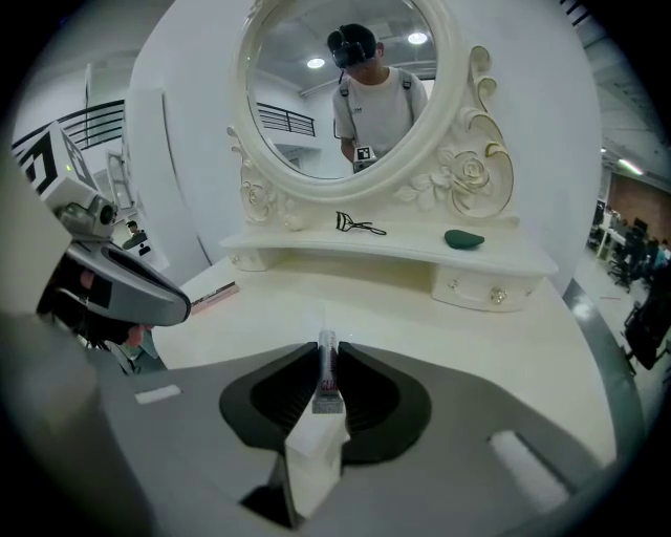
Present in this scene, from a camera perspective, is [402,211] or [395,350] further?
[402,211]

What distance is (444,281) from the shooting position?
0.203 meters

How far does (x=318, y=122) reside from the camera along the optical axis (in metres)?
3.129

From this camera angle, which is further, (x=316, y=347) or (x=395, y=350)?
(x=395, y=350)

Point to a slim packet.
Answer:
(326, 380)

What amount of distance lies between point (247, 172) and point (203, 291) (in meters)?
0.358

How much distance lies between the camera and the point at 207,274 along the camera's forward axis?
0.464 m

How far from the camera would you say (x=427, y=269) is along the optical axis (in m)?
0.296

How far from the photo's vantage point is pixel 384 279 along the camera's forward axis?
297 mm

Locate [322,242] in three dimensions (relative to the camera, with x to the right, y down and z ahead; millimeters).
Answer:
(-17, -38, 273)

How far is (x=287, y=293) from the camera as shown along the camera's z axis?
0.310 metres

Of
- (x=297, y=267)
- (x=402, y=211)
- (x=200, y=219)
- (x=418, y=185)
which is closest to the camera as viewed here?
(x=418, y=185)

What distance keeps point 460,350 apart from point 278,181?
1.549 feet

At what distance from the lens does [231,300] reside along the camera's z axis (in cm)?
31.5

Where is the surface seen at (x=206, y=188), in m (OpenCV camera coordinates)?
(-0.595, -0.361, 0.587)

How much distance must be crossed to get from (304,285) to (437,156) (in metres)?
0.345

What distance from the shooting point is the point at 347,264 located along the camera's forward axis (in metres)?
0.363

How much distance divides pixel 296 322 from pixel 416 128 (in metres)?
0.371
